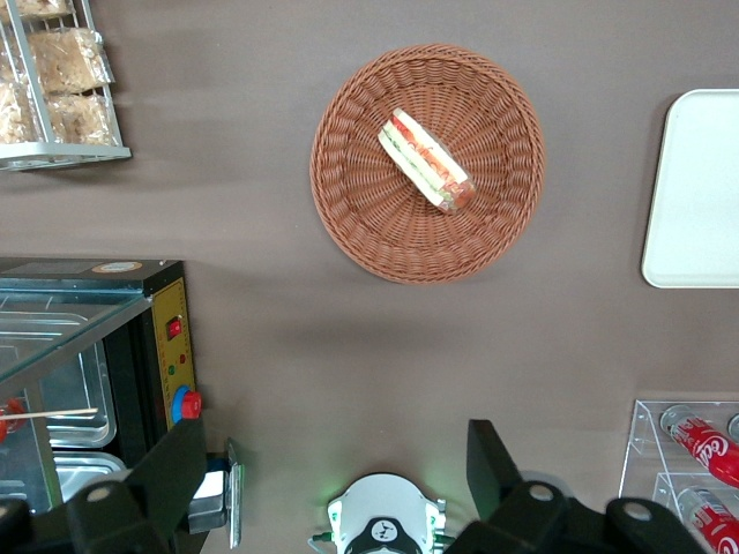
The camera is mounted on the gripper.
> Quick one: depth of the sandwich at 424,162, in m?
0.518 m.
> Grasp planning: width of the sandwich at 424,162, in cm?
5.1 cm.
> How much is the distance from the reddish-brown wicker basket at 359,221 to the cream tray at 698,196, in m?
0.467 m.
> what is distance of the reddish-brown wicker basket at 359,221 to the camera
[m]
0.623 m.
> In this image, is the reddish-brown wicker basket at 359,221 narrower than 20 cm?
Nope.
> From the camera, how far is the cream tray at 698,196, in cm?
61.2 cm.
